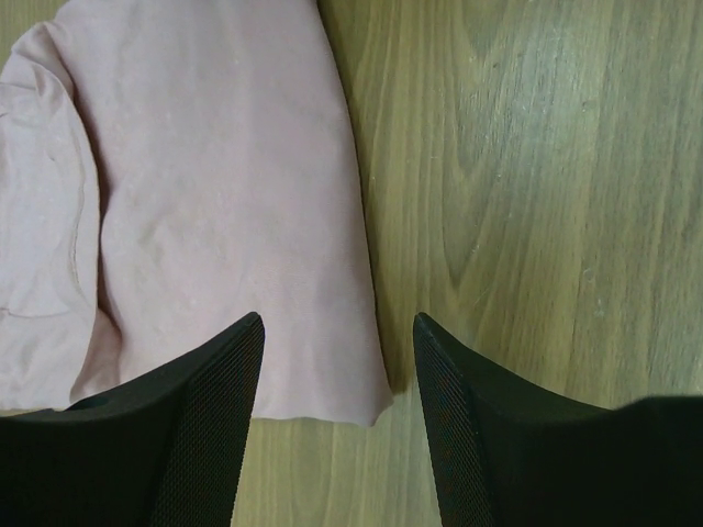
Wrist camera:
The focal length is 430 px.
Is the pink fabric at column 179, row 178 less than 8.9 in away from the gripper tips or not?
yes
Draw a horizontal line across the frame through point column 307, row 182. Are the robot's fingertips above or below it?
below
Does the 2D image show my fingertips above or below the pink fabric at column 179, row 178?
below
